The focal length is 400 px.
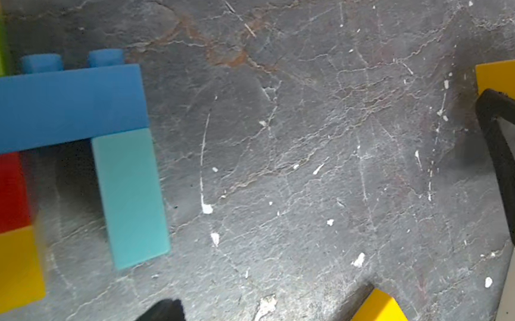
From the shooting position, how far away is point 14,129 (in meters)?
0.130

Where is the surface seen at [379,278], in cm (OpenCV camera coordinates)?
(6.7, 6.0, 21.8)

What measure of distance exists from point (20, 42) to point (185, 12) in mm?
53

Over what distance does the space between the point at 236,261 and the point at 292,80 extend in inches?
3.10

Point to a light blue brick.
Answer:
[128, 196]

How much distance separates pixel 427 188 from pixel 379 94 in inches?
2.48

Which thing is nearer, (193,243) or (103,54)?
(103,54)

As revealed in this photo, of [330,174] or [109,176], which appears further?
[330,174]

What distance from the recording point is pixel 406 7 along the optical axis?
0.213 metres

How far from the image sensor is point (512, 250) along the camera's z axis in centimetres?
26.0

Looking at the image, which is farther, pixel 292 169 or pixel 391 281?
pixel 391 281

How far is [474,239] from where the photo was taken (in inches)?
9.60

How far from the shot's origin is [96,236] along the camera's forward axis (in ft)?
0.556

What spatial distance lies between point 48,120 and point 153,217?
0.127 ft

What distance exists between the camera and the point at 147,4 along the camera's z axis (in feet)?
0.550

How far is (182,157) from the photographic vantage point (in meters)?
0.177

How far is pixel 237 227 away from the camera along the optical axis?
0.188 metres

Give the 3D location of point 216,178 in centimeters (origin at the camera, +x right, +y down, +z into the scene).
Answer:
(-1.5, 0.6, 18.2)
